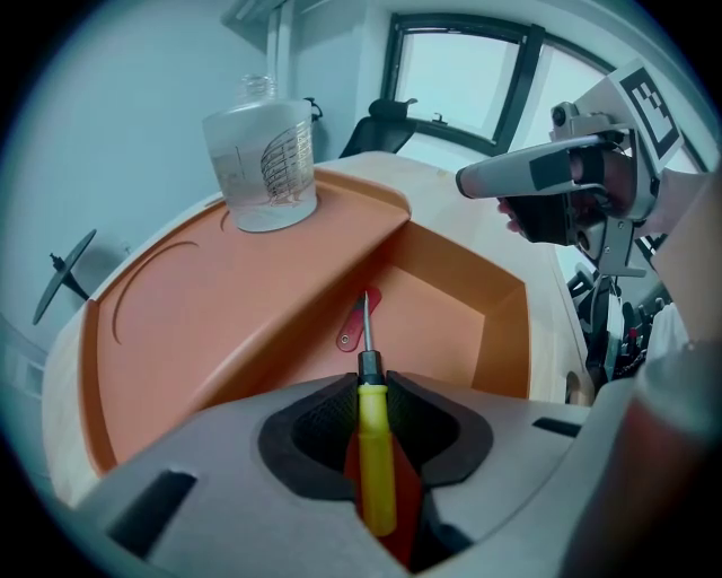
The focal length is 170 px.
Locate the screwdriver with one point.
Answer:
(376, 452)

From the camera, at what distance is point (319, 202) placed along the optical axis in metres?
0.125

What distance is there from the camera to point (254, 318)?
0.213 feet

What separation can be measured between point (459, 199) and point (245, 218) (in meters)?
0.460

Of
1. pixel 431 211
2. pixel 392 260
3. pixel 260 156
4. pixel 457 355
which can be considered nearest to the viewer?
pixel 260 156

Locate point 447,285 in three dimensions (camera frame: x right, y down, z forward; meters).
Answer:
(0.079, -0.004, 0.157)

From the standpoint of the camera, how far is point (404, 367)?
0.120 meters

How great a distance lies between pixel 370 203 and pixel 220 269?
4.54 inches

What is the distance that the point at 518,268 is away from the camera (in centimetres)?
22.8

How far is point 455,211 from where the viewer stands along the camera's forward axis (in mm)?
316

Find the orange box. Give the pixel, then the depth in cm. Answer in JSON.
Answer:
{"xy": [226, 327], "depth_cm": 6.0}

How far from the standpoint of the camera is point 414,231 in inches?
5.43

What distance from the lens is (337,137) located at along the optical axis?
1034 mm

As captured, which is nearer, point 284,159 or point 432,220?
point 284,159

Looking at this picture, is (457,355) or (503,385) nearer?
(503,385)

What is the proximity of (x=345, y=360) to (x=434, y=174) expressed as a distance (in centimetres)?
63.5

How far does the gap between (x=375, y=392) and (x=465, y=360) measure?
0.085 metres

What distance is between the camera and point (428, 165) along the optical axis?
589 millimetres

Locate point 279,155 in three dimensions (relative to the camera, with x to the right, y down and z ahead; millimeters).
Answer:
(-45, -69, 69)
